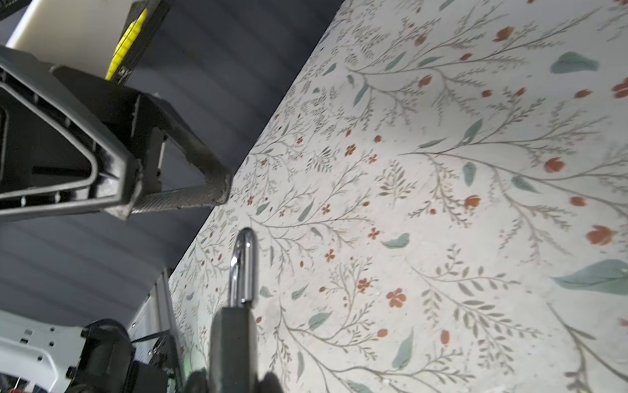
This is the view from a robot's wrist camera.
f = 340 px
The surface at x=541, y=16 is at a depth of 13.8 inches.
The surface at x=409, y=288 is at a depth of 11.9 inches.
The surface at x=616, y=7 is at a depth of 12.2 inches.
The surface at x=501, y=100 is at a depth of 13.2 inches.
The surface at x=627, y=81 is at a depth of 10.9 inches.
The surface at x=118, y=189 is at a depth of 3.8 inches.
